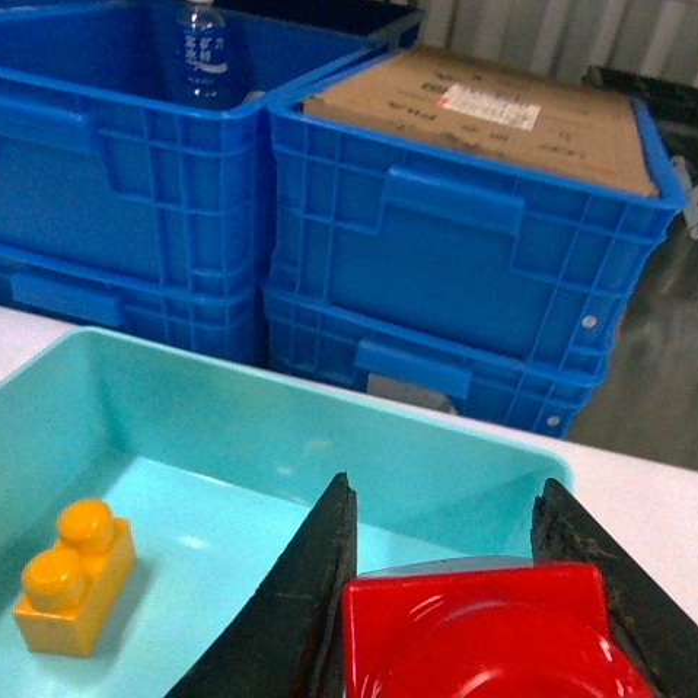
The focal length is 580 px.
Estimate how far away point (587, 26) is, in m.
1.648
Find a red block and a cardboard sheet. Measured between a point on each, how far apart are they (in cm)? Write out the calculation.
Red block: pixel (483, 640), depth ≈ 6.2 cm
Cardboard sheet: pixel (483, 117), depth ≈ 55.0 cm
Difference in the image plane ≈ 27.4 cm
Depth difference = 55.0 - 6.2 = 48.8 cm
Total distance = √(difference in the image plane² + depth difference²) = √(27.4² + 48.8²) = 56.0 cm
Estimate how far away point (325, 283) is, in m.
0.501
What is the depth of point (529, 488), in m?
0.347
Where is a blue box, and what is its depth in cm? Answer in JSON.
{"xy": [206, 391], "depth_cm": 36.8}
